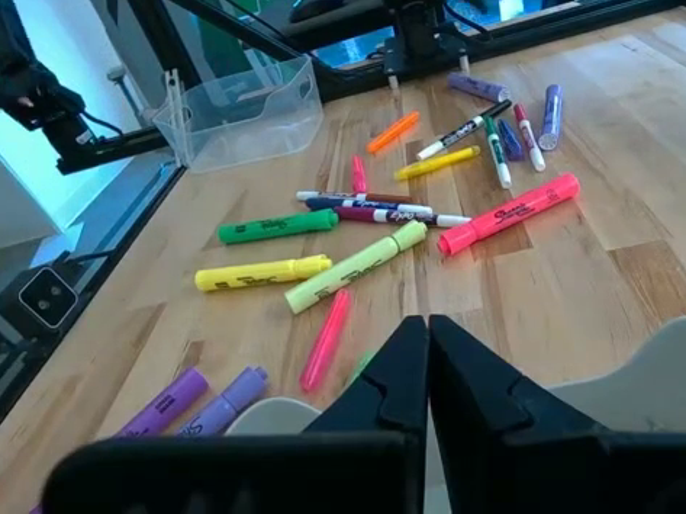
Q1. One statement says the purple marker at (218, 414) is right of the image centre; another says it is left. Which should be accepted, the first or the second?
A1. the second

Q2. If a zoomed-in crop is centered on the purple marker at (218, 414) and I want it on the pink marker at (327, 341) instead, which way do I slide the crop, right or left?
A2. right

